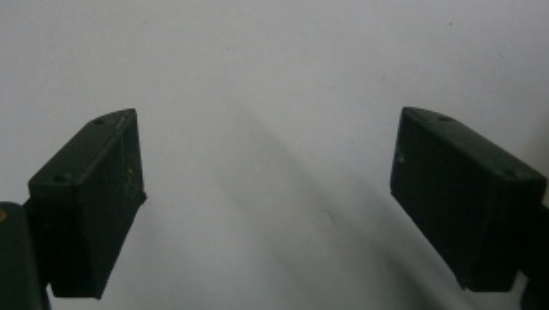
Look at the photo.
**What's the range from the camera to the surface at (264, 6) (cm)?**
It's 16.8 cm away.

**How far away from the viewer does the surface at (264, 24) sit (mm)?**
Depth: 164 mm.

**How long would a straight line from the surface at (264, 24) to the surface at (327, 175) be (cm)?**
That's roughly 7.4 cm.

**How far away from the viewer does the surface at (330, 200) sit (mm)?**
It's 128 mm away.

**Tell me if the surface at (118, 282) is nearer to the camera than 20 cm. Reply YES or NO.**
YES.

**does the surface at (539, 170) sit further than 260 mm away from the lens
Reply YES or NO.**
NO.

